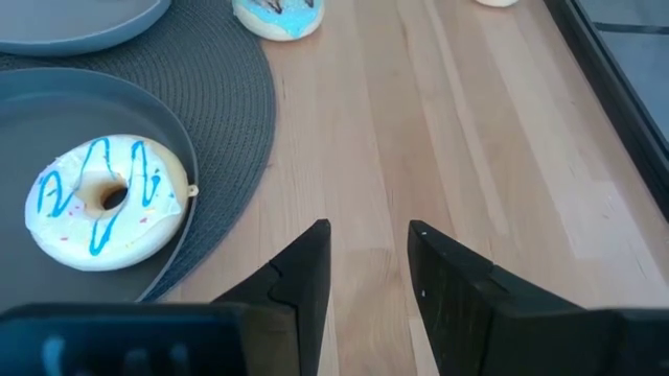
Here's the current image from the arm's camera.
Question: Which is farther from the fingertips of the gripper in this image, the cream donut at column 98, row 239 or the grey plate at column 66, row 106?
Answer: grey plate

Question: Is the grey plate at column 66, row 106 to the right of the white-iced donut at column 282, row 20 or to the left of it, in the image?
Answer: left

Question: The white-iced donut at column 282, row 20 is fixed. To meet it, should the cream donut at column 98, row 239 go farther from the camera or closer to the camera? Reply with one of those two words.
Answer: farther

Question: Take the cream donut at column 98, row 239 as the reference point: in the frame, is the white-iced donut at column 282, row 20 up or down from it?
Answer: up

